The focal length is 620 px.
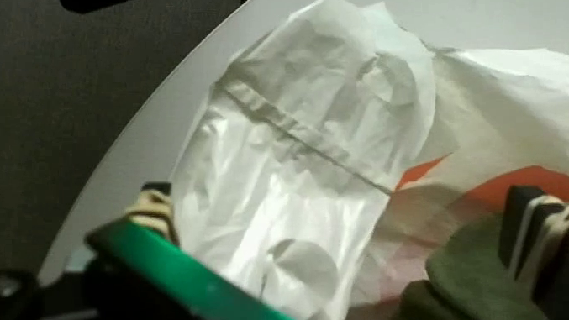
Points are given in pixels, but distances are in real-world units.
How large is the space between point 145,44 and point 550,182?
148.2 centimetres

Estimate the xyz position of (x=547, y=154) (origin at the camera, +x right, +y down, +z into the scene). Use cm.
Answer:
(11.0, -0.3, 27.4)

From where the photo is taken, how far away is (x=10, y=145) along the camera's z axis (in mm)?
1785

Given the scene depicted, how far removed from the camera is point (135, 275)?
105 millimetres

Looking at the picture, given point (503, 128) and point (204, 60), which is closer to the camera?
point (503, 128)

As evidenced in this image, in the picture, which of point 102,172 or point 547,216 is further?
point 102,172

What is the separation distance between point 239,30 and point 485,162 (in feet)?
0.52

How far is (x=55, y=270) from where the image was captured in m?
0.41

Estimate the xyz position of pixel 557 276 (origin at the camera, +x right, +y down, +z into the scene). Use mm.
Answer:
(60, 26, 146)

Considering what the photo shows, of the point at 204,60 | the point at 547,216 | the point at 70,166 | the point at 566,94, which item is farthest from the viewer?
the point at 70,166

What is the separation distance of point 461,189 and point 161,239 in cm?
21.8

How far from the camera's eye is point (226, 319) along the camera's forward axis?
3.52 inches

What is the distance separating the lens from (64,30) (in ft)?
5.72

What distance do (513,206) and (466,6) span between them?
0.622 ft

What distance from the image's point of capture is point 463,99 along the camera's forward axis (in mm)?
281

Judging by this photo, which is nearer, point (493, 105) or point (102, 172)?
point (493, 105)

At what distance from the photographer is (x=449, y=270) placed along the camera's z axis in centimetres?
28.2

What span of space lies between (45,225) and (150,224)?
1.73 metres

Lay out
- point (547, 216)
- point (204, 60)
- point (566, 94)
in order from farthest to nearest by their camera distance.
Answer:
point (204, 60) > point (566, 94) > point (547, 216)

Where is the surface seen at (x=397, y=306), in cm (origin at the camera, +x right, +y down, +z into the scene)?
(5.3, 7.0, 31.0)

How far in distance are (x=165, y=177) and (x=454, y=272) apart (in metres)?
0.18

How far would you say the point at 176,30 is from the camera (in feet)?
5.29

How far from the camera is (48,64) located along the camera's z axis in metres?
1.76
